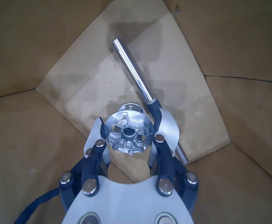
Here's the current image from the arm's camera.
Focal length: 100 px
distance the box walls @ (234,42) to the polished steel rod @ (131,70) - 0.10 metres.
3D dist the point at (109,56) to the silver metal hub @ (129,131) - 0.10 metres.
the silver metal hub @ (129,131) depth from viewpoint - 0.12 metres.
